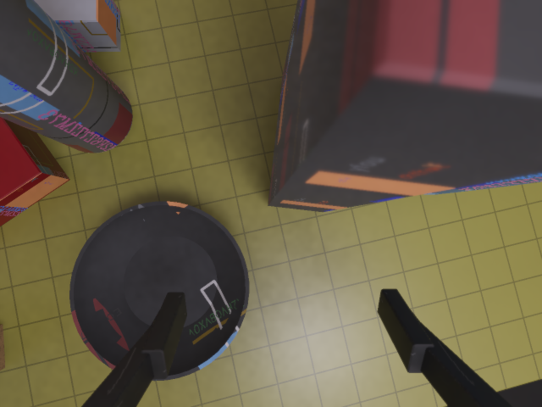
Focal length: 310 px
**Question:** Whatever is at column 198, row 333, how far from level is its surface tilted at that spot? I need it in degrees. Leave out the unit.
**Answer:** 42

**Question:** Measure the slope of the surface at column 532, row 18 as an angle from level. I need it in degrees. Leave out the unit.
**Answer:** 0

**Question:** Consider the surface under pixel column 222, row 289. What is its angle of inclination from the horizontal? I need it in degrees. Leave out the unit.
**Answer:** 40

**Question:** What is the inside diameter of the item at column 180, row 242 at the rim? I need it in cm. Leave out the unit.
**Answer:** 10.3

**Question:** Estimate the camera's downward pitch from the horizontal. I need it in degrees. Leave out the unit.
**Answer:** 85

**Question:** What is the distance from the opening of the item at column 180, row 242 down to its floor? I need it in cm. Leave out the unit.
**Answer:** 2.2

